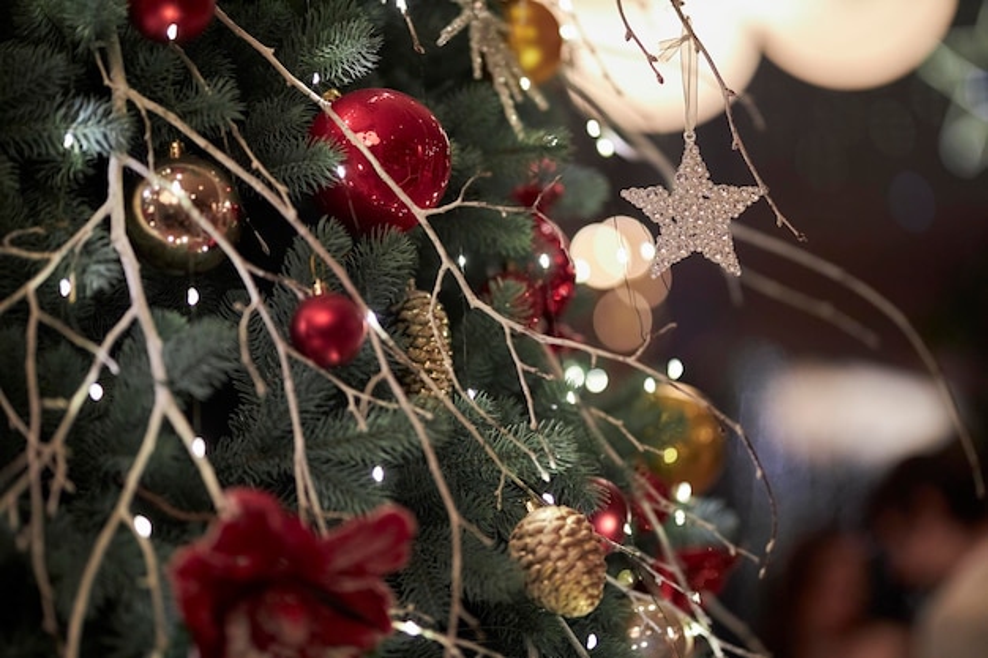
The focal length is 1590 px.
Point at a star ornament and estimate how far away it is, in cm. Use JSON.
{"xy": [693, 213], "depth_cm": 97.3}
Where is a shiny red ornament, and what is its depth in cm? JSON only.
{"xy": [393, 152], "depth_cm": 92.3}
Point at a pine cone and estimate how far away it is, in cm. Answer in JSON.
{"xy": [561, 560], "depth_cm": 88.0}
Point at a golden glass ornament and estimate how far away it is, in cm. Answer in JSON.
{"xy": [174, 218], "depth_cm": 85.8}
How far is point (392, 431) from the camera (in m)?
0.842
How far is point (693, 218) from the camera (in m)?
0.973
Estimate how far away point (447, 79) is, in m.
1.115
